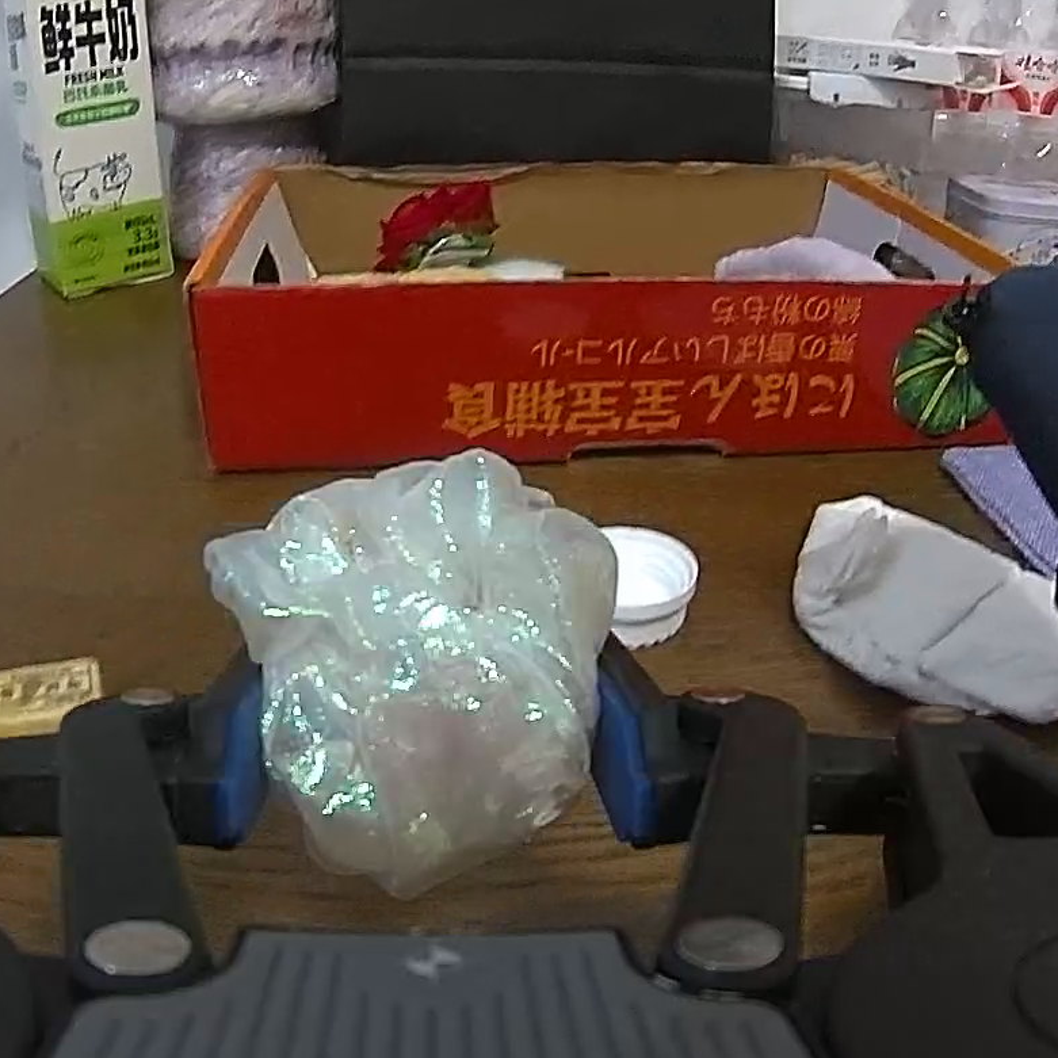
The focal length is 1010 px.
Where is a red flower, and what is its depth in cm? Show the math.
Position in the image: (459, 207)
Edge pixels: (381, 245), (492, 197)
Size in the image = sqrt((492 - 381)**2 + (245 - 197)**2) = 121 px
Actual size ~ 5.1 cm
Depth = focal length * actual size / size in the image = 1010 * 5.1 / 121 = 42.6 cm
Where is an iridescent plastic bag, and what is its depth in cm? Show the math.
Position in the image: (423, 617)
Edge pixels: (382, 473), (500, 849)
Size in the image = sqrt((500 - 382)**2 + (849 - 473)**2) = 394 px
Actual size ~ 5.3 cm
Depth = focal length * actual size / size in the image = 1010 * 5.3 / 394 = 13.6 cm
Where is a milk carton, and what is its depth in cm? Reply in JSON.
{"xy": [76, 6], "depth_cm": 50.9}
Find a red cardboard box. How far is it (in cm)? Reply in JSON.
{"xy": [324, 361], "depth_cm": 34.0}
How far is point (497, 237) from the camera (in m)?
0.552
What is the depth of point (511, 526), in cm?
13.1
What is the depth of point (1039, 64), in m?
0.576
